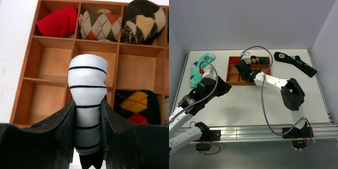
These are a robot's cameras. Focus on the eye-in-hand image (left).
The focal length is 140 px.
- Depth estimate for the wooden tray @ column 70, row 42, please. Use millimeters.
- The camera sees the wooden tray @ column 70, row 42 at a depth of 272 millimeters.
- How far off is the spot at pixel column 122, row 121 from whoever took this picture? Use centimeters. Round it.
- Seen from the camera, the spot at pixel column 122, row 121 lies at a depth of 8 centimeters.
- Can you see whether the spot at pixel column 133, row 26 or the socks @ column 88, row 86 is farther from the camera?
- Out of the spot at pixel column 133, row 26 and the socks @ column 88, row 86, the one further from the camera is the spot at pixel column 133, row 26.
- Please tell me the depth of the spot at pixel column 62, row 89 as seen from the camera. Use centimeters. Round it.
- The spot at pixel column 62, row 89 has a depth from the camera of 29 centimeters.
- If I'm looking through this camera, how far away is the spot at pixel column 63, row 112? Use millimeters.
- Relative to the camera, the spot at pixel column 63, row 112 sits at a depth of 101 millimeters.
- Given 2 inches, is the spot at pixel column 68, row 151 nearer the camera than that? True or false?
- false
